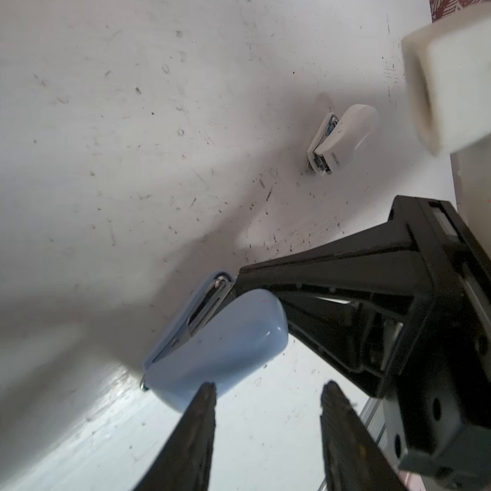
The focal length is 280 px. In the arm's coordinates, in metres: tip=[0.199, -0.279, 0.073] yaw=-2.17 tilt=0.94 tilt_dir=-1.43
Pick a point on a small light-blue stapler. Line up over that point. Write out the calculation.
Small light-blue stapler: at (215, 345)
Where the gripper would land: (228, 381)
Error right in the picture: about -0.003 m
Error up in the picture: about 0.012 m
Picture right, in the arm's axes = (cos(yaw), sin(yaw)) = (cos(-2.17), sin(-2.17)) = (-0.564, -0.826)
Picture up, in the arm's axes = (-sin(yaw), cos(yaw)) = (0.826, -0.564)
Move = error right * picture right + error up * picture up = -0.003 * (-0.564, -0.826) + 0.012 * (0.826, -0.564) = (0.012, -0.004) m
New position = tip + move = (0.199, -0.279) + (0.012, -0.004) = (0.211, -0.283) m
Distance to move = sqrt(0.012^2 + (-0.004)^2) = 0.013 m
Lined up already (within 0.02 m)? 0.013 < 0.02, so yes
